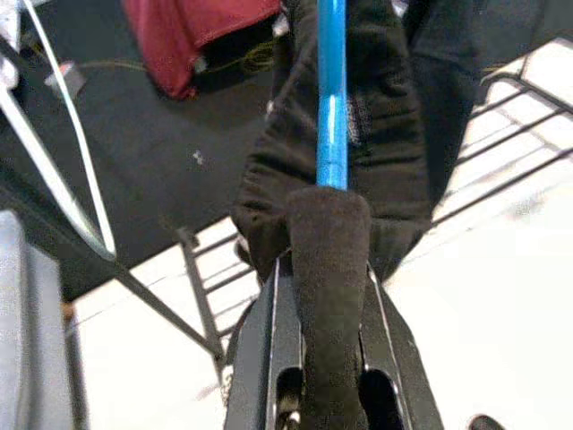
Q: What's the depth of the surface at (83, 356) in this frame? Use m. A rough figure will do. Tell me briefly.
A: The range from the camera to the surface at (83, 356) is 0.88 m.
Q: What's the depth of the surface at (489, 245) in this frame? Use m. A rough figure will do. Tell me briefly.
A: The range from the camera to the surface at (489, 245) is 0.83 m.
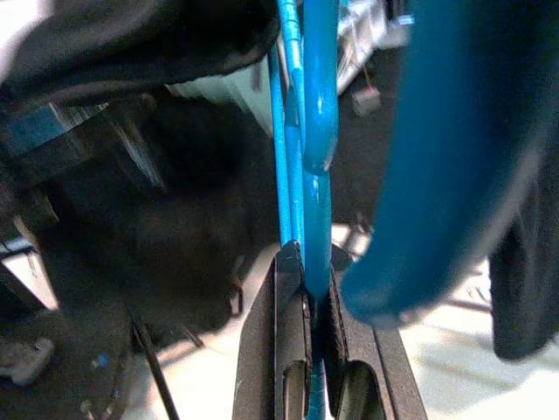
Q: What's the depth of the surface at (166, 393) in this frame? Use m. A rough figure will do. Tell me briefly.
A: The range from the camera to the surface at (166, 393) is 0.89 m.
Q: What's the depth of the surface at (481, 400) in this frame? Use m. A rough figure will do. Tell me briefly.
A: The range from the camera to the surface at (481, 400) is 0.80 m.
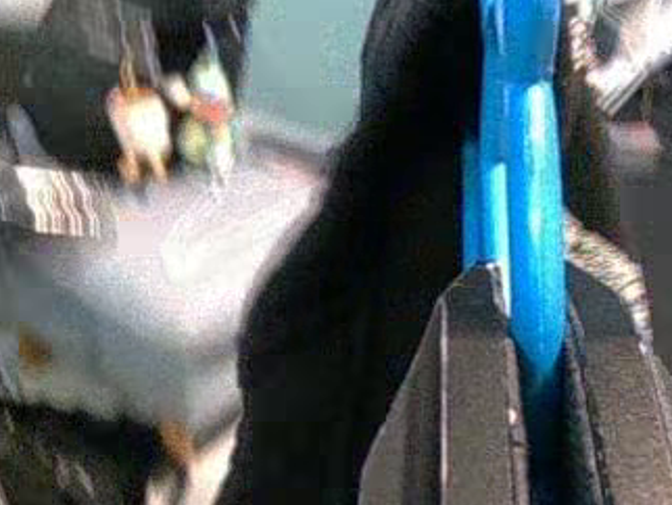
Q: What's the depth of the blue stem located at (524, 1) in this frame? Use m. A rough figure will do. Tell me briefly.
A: The range from the camera to the blue stem located at (524, 1) is 0.09 m.
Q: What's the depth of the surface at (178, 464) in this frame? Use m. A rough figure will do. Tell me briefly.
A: The range from the camera to the surface at (178, 464) is 1.14 m.
